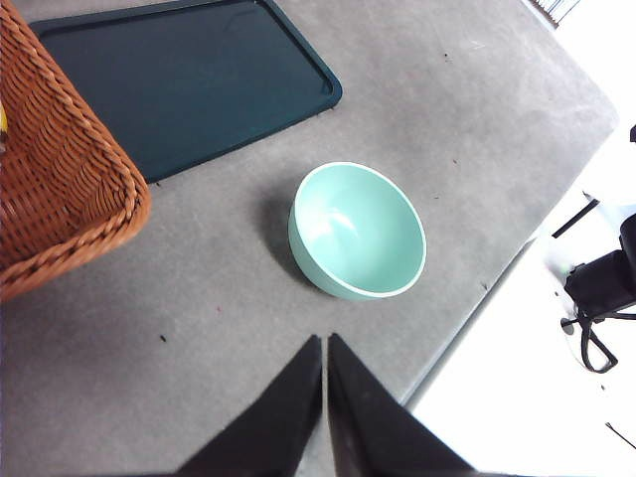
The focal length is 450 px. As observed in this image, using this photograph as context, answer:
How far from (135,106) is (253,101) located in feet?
0.362

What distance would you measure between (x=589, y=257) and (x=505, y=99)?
25.9cm

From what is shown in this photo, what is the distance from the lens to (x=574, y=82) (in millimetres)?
816

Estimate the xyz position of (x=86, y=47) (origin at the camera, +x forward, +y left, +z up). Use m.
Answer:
(0.379, 0.199, 0.161)

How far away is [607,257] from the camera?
49.5 centimetres

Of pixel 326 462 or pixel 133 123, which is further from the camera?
pixel 133 123

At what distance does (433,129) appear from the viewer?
558 millimetres

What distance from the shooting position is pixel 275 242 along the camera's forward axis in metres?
0.383

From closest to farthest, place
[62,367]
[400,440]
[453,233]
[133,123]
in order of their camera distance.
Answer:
1. [400,440]
2. [62,367]
3. [133,123]
4. [453,233]

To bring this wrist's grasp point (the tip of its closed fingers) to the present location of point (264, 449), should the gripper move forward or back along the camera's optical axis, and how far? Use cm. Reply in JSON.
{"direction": "back", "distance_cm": 5.1}

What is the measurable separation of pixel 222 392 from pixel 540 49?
2.662 feet

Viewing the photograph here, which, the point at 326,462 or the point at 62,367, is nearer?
the point at 62,367

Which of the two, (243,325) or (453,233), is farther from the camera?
(453,233)

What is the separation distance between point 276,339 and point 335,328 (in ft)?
0.175

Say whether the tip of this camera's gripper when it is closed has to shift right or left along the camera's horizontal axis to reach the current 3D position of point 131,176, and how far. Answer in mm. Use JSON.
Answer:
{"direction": "left", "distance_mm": 120}

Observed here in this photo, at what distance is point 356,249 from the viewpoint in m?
0.412

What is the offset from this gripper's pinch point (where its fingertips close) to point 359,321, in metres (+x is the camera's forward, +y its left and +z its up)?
(0.262, -0.028, -0.041)

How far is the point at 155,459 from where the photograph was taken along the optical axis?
275mm

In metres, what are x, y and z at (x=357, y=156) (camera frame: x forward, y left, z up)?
(0.476, -0.034, 0.087)

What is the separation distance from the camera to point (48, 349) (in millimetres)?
275

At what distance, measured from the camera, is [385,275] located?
0.389 metres

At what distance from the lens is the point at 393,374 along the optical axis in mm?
376

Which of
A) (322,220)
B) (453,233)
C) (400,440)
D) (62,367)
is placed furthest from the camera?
(453,233)

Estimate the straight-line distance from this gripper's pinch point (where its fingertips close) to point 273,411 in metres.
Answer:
0.042

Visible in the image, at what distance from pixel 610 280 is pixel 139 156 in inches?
18.63

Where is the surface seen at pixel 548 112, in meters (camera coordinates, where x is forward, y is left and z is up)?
(0.715, -0.351, 0.199)

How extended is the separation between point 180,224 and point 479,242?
12.60 inches
